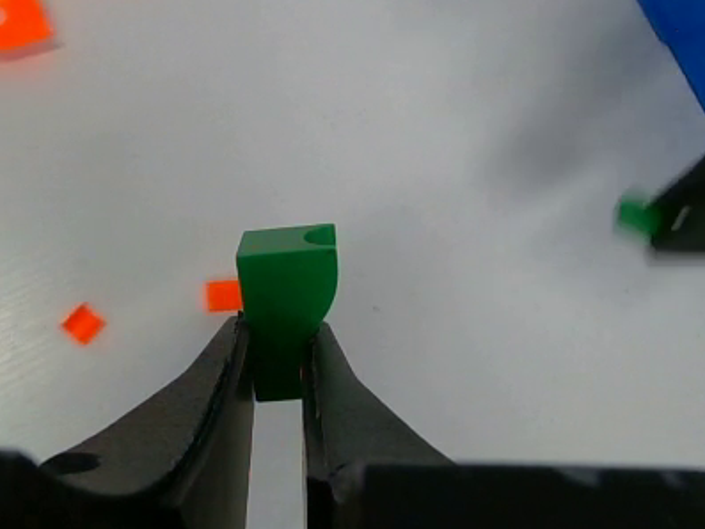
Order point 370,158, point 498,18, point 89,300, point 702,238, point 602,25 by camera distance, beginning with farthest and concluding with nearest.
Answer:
1. point 602,25
2. point 498,18
3. point 370,158
4. point 89,300
5. point 702,238

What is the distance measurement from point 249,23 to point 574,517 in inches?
15.85

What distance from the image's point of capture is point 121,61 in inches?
14.50

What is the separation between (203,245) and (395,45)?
0.177 meters

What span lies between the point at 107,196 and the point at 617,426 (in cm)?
34.8

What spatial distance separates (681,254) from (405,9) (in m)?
0.228

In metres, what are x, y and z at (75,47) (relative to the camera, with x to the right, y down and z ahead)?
(-0.148, -0.117, 0.360)

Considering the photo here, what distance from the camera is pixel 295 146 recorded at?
401 mm

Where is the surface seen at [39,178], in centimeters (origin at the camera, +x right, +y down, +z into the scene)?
(-16.0, -4.4, 34.5)

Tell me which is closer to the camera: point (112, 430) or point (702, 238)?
point (112, 430)

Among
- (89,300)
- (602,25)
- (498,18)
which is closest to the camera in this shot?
(89,300)

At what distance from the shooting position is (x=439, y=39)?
44.7cm

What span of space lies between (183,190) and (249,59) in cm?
8.8

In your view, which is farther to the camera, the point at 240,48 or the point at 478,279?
the point at 478,279

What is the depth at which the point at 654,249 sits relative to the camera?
322 mm

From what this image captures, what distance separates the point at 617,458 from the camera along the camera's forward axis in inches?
18.12

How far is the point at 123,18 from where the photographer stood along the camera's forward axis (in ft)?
1.218

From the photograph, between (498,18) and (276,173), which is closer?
(276,173)

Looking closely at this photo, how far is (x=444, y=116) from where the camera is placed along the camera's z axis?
1.450 ft

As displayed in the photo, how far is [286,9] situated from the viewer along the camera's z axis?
0.409m

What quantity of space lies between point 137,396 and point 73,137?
0.139 m

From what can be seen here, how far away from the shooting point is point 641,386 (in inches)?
18.70

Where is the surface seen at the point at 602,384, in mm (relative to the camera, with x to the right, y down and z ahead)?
(162, 78, 463)
